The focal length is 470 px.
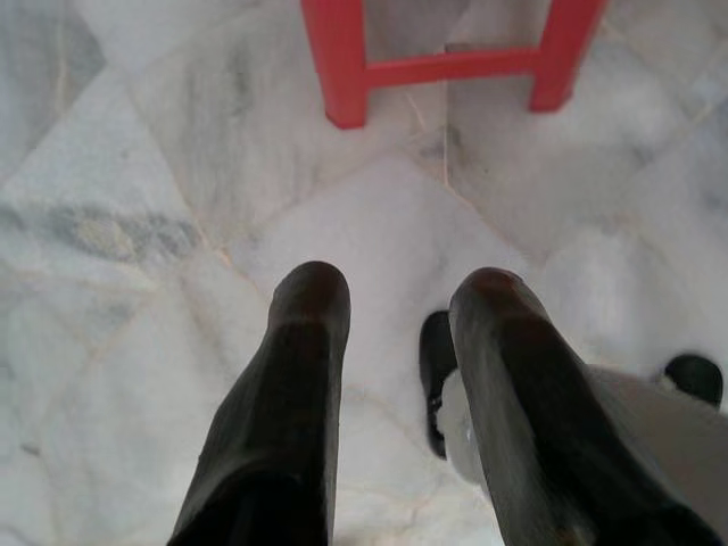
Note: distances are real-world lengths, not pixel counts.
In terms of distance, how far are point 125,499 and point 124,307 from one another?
0.289 m

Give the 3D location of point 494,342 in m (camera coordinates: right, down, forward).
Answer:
(0.021, 0.011, 0.075)

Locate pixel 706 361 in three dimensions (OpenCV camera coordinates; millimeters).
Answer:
(438, 112, 585)

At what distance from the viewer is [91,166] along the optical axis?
0.720 metres

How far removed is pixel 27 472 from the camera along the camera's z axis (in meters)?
0.709

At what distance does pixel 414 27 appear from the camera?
65.7 cm

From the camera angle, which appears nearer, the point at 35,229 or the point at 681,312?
the point at 681,312

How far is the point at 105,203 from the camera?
2.338 feet

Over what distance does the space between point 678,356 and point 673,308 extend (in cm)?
6.3

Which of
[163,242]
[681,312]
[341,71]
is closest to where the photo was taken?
[341,71]

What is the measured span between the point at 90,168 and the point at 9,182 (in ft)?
0.477

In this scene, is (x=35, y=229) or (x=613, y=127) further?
(x=35, y=229)

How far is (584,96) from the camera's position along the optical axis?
628 mm

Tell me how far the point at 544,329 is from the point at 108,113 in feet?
2.710

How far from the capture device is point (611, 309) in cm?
61.1

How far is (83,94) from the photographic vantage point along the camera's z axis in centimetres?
73.0

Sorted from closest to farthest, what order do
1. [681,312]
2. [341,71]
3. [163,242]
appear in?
[341,71], [681,312], [163,242]

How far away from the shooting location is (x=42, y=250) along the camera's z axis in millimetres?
723

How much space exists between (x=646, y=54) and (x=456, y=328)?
708 millimetres

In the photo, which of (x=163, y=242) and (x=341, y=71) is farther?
(x=163, y=242)

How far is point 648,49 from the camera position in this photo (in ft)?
2.043

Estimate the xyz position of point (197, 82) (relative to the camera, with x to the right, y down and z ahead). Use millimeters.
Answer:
(-262, -296, 703)

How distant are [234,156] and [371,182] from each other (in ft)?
0.695
